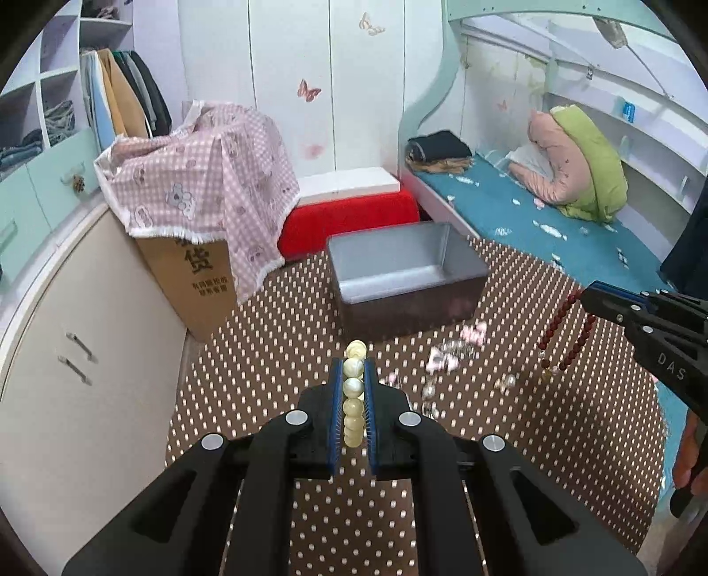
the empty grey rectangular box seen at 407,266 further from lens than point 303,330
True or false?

true

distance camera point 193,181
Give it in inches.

25.1 inches

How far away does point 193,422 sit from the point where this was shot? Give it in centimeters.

21.3 centimeters

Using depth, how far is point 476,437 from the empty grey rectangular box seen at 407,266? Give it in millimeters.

217 millimeters

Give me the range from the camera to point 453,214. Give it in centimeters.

108.8 centimeters

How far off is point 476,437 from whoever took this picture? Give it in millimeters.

196 millimeters

